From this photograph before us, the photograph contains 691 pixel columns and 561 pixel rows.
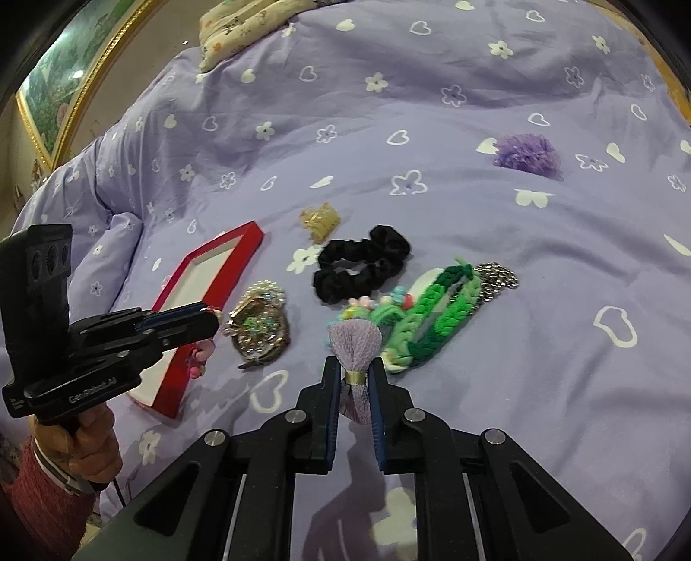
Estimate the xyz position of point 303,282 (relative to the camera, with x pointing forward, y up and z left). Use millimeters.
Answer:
(257, 14, 46)

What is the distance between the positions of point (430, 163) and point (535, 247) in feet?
0.614

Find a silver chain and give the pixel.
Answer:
(497, 276)

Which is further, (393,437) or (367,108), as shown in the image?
(367,108)

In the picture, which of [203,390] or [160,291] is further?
[160,291]

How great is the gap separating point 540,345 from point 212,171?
661mm

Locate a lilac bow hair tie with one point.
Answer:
(355, 343)

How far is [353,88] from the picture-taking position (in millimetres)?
387

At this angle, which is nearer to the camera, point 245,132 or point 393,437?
point 393,437

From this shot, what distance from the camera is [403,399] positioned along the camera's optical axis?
0.092 m

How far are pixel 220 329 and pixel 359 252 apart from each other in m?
0.175

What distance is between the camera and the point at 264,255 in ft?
1.082

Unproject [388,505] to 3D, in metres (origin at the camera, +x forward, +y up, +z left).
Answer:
(0.100, -0.103, -0.019)

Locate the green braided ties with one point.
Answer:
(441, 311)

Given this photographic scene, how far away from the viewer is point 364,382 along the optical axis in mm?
118

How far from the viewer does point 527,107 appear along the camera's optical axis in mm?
279

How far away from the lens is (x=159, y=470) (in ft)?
0.490

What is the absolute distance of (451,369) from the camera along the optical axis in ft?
0.469

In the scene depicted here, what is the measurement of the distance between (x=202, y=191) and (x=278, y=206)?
293 millimetres

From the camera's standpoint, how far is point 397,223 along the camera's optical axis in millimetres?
250
